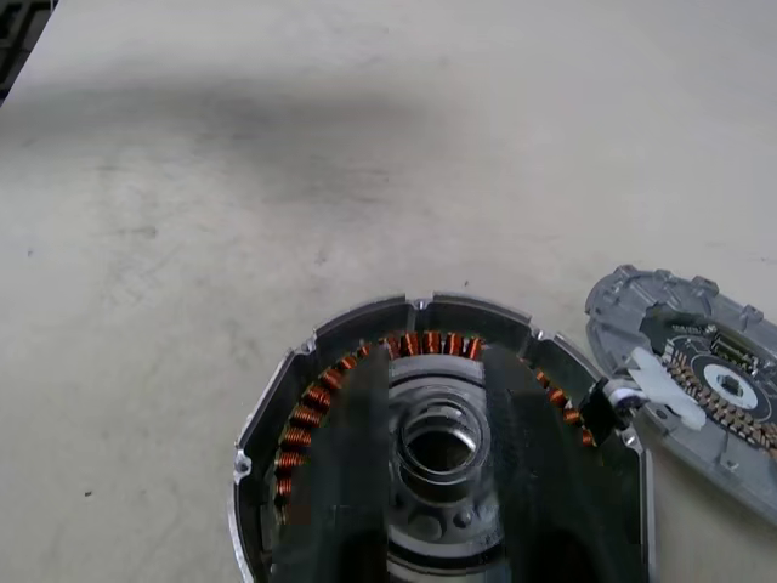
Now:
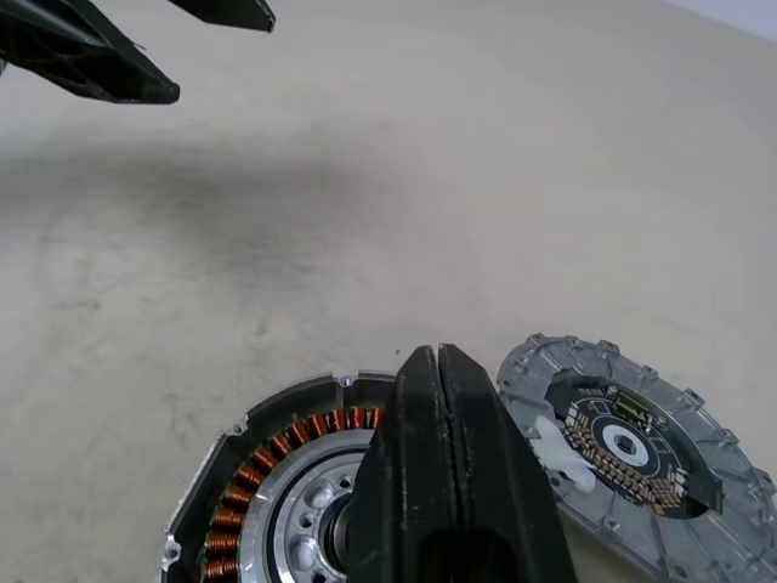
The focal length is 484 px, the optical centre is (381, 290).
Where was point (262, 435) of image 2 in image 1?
[329, 358]
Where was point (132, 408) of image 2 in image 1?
[193, 332]
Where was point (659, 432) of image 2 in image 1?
[767, 376]
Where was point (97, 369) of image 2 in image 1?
[157, 294]
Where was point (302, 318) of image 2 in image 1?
[364, 249]
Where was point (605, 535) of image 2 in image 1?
[720, 475]
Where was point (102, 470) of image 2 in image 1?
[165, 390]
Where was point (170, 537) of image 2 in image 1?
[240, 451]
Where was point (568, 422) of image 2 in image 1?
[665, 358]
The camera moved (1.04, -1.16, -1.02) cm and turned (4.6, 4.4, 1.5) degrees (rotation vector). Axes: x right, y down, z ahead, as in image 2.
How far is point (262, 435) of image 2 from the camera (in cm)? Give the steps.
Match in image 1: (329, 358)
Lens distortion: small
With the camera's turn undone = (329, 358) rotated by (-4.6, -4.4, -1.5) degrees = (292, 401)
Shift in y = 401 - 435 = -34 px
Pixels from centre = 401 - 290 = 111 px
Depth = (focal length * move down - pixels from centre * move ahead) / shift = (484 * (-1.16) - 111 * (-1.02)) / (-34) = (-561.44 - (-113.22)) / (-34) = -448.22 / (-34) = 13.2 cm
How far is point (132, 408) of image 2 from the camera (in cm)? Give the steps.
Match in image 1: (193, 332)
Lens distortion: small
With the camera's turn undone = (193, 332) rotated by (-4.6, -4.4, -1.5) degrees = (148, 379)
Shift in y = 379 - 408 = -29 px
Pixels from centre = 379 - 290 = 89 px
Depth = (focal length * move down - pixels from centre * move ahead) / shift = (484 * (-1.16) - 89 * (-1.02)) / (-29) = (-561.44 - (-90.78)) / (-29) = -470.66 / (-29) = 16.2 cm
